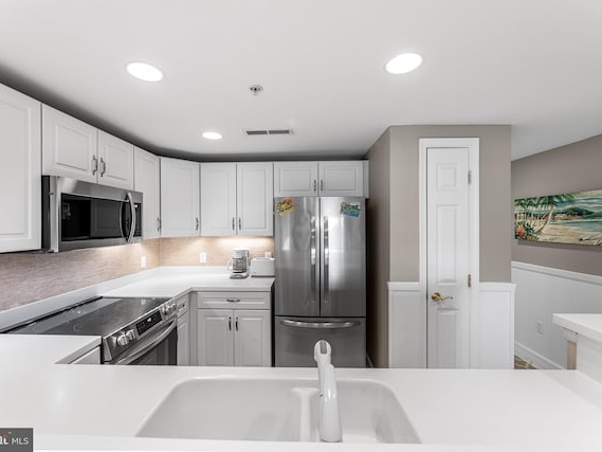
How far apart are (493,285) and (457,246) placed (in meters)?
0.42

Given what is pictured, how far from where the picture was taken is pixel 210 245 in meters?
3.33

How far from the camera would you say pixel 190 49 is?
1.25 m

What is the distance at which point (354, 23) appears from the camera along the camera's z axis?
111 cm

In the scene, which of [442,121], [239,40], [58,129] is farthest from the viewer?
[442,121]

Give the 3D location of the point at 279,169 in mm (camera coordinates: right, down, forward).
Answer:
(-236, -621, 3054)

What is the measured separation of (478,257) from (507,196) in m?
0.54

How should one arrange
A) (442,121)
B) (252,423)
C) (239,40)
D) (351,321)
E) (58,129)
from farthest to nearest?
1. (351,321)
2. (442,121)
3. (58,129)
4. (239,40)
5. (252,423)

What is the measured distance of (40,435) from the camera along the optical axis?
0.71 metres

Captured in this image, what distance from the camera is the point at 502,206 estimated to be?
2241 mm

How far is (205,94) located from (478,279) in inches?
95.8

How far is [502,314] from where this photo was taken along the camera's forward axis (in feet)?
7.35

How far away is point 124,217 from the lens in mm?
2057

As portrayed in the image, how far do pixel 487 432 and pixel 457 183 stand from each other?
191 centimetres

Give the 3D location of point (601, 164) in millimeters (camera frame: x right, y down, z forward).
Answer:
(2675, -547, 2489)

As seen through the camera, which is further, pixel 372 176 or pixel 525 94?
pixel 372 176

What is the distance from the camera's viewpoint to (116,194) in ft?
6.47

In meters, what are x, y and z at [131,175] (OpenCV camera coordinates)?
(-1.46, -0.44, 2.36)

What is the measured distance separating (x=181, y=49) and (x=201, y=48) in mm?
94

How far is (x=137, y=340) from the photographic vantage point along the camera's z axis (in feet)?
5.57

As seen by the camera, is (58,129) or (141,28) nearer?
(141,28)

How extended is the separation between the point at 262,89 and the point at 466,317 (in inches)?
89.3

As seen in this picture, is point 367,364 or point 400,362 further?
point 367,364
